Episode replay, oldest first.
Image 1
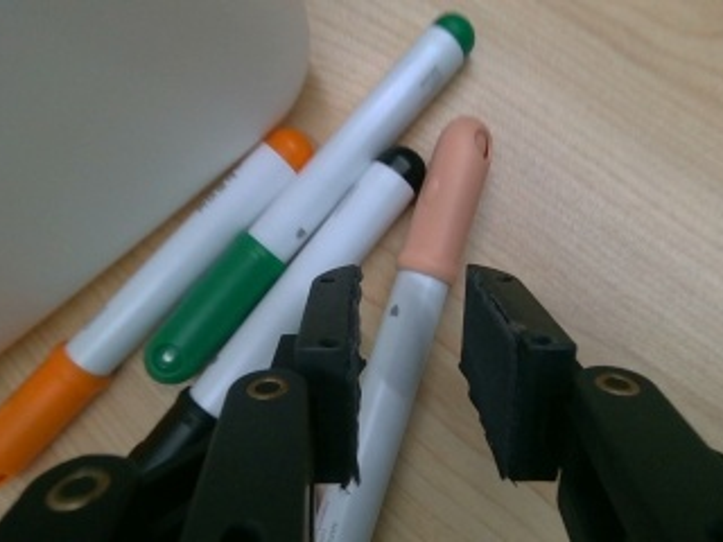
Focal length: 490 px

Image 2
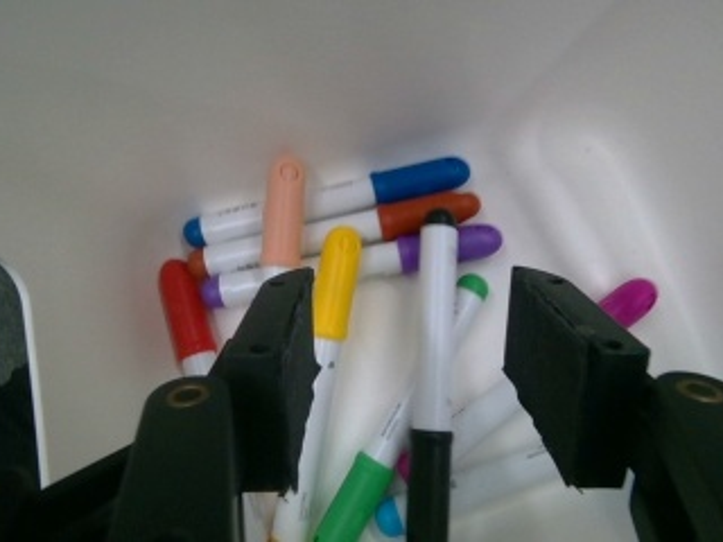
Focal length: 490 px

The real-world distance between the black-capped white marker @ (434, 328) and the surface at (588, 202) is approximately 4 in.
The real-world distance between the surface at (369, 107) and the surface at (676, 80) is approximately 5 in.
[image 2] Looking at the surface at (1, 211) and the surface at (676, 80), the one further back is the surface at (676, 80).
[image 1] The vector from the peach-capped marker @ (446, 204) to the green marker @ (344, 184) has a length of 1 in.
